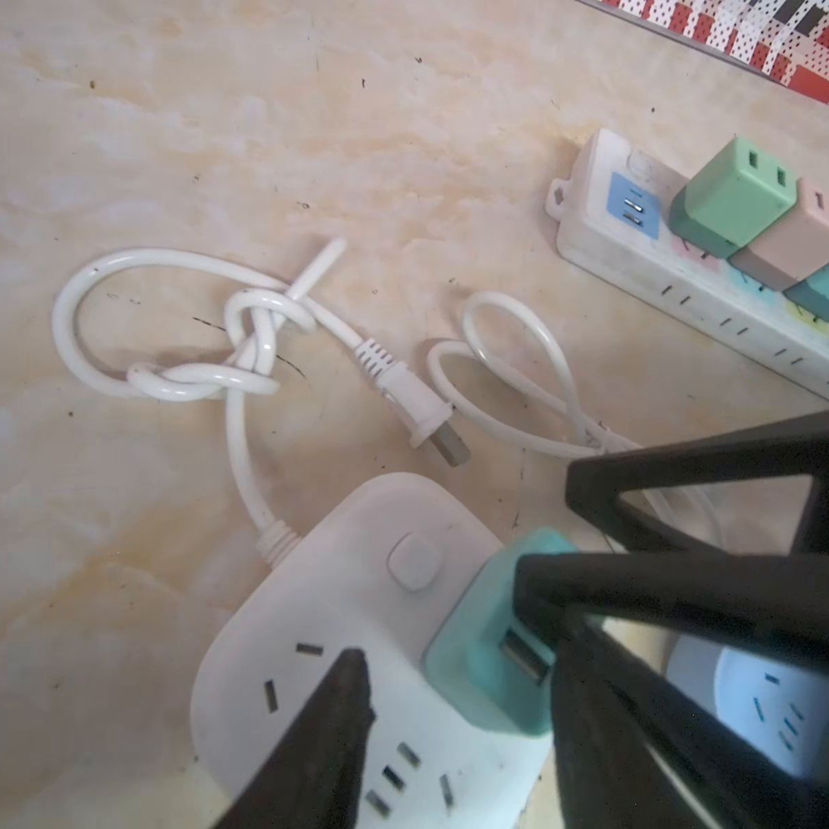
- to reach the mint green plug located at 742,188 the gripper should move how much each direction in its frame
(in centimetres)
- Shift 14.1 centimetres right, 7.5 centimetres up and 18.9 centimetres forward.
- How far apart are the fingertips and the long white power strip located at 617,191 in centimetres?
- Looks like 24.8 centimetres.
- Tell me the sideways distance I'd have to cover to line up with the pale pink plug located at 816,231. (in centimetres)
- Looks like 18.5 centimetres right.
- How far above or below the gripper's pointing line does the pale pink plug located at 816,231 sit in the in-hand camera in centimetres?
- You need 5.6 centimetres up.
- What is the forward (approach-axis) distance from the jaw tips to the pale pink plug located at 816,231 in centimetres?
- 19.0 centimetres along the approach axis.
